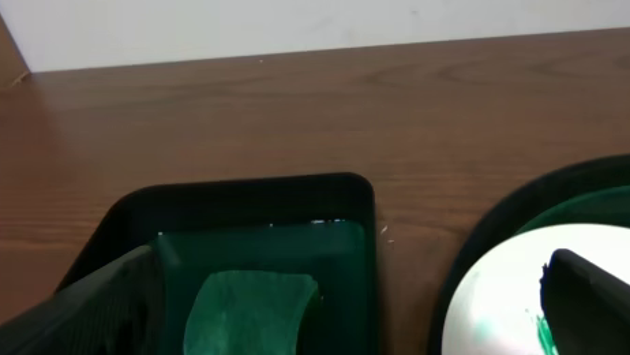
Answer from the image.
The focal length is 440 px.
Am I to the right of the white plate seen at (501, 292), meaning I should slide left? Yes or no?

no

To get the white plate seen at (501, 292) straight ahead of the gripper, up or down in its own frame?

down

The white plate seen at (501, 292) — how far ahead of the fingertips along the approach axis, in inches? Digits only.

4

